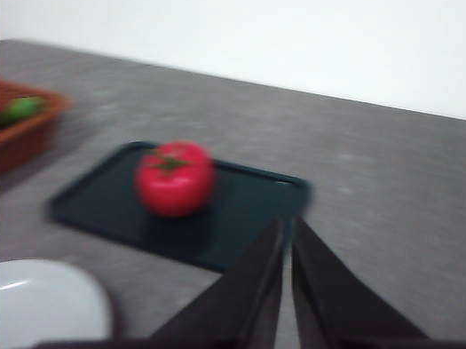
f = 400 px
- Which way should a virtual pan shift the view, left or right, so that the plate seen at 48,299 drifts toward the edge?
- right
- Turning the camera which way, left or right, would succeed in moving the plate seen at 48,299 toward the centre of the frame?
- left
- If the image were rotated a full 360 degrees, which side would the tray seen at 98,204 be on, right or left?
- left
